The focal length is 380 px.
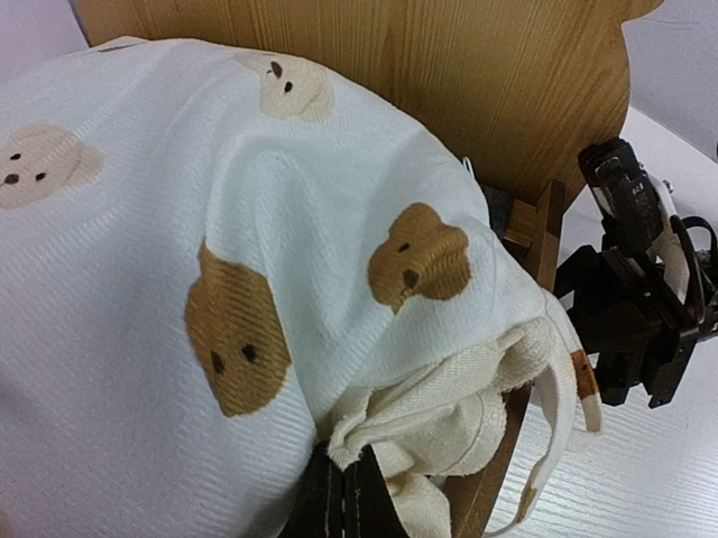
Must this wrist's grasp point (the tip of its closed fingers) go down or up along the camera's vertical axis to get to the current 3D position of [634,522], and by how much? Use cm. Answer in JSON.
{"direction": "down", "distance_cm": 13.9}

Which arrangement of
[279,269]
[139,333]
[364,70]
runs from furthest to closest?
[364,70] > [279,269] > [139,333]

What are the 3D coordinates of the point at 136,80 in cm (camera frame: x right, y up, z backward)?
(-8.1, 7.0, -12.0)

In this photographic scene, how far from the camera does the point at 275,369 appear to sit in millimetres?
78

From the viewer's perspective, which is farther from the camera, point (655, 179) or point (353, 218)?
point (655, 179)

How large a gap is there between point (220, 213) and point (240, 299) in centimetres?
2.4

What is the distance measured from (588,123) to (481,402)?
0.143 m

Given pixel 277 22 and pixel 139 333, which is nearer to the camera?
pixel 139 333

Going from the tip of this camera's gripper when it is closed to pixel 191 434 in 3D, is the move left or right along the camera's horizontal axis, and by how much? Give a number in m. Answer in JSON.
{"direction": "left", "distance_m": 0.030}

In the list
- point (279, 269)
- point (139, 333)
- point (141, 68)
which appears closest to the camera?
point (139, 333)

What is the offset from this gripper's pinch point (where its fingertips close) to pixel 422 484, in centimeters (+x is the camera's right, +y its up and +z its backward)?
(2.3, -1.6, -1.1)

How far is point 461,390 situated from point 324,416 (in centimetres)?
3.6

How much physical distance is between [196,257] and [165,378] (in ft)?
0.096

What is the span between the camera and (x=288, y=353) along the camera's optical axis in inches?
3.25

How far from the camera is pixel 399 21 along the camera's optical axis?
0.505 feet

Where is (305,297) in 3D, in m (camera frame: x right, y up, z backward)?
(-0.010, -0.009, -0.094)

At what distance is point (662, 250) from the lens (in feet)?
0.453

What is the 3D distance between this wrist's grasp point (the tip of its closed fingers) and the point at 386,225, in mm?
65

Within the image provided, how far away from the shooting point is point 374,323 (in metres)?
0.092

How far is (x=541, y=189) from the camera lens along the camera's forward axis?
0.663 feet

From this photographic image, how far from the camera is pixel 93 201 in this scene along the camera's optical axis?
8.8 centimetres

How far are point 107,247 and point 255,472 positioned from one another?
0.208ft

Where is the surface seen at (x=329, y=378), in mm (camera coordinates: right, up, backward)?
(-4, -27, -87)

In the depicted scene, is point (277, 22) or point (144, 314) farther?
point (277, 22)

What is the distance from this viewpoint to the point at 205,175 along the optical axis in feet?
0.313

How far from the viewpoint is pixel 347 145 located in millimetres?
120

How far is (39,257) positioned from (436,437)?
0.375ft
